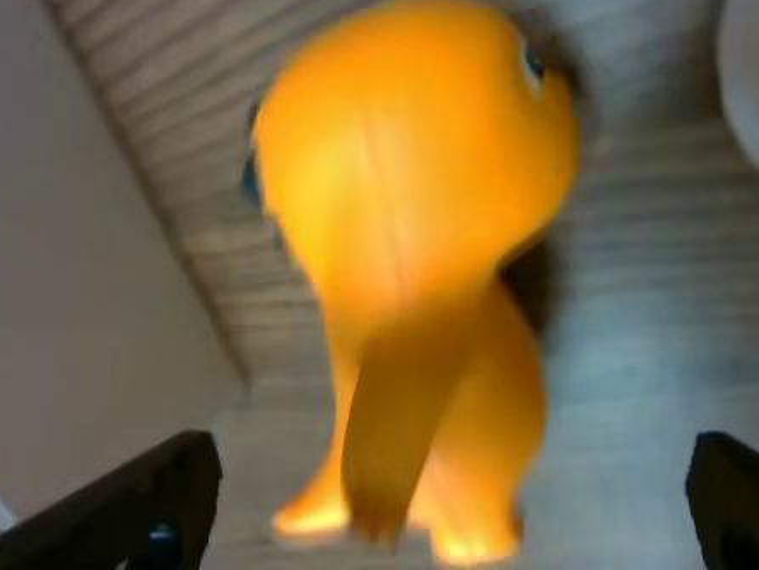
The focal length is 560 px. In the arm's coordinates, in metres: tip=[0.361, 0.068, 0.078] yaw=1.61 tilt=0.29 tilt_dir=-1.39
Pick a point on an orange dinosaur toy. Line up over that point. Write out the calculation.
Orange dinosaur toy: pixel (412, 130)
Going straight down, the gripper lands at: (491, 340)
Offset right in the image ≈ -0.016 m
Offset up in the image ≈ 0.048 m
Image right, in the arm's axes = (cos(yaw), sin(yaw)) = (cos(1.61), sin(1.61)) = (-0.039, 0.999)
Image up, in the arm's axes = (-sin(yaw), cos(yaw)) = (-0.999, -0.039)
Move = offset right * image right + offset up * image up = -0.016 * (-0.039, 0.999) + 0.048 * (-0.999, -0.039) = (-0.047, -0.018) m
Target = tip + move = (0.361, 0.068) + (-0.047, -0.018) = (0.314, 0.050) m
Length of the move = sqrt((-0.047)^2 + (-0.018)^2) = 0.050 m
Already lined up (within 0.02 m)? 0.050 >= 0.02, so no
